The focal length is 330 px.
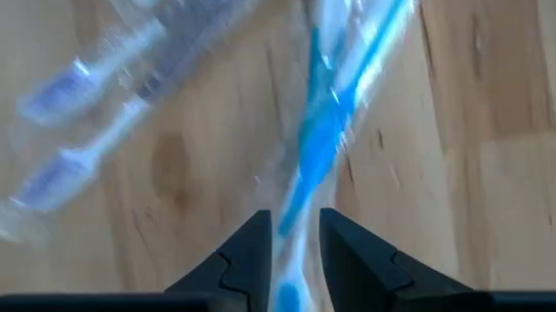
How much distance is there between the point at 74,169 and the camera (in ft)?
0.44

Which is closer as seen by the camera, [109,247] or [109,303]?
[109,303]

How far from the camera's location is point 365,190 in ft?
0.42

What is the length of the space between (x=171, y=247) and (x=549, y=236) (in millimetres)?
146

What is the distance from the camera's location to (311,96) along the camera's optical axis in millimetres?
128

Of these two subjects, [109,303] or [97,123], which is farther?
[97,123]

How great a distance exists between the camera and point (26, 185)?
0.14m

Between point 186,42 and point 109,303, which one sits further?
point 186,42

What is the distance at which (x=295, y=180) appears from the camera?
129 mm

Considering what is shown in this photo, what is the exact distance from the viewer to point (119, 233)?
0.14 meters

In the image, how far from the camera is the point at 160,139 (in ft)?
0.45

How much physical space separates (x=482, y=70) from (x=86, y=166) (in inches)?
6.41

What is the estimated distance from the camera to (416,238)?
0.13 meters

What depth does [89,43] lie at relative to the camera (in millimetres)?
139

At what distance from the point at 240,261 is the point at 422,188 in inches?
3.49

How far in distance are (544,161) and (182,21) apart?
150mm

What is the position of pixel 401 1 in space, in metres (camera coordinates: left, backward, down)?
(-0.047, -0.127, -0.059)

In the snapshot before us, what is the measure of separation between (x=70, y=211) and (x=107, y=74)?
6.0 centimetres

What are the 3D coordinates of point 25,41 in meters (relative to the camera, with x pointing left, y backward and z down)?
(0.111, -0.142, -0.050)

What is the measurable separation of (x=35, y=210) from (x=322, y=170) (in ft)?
0.41

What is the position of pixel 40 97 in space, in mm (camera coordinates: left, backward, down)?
(103, -140, -25)
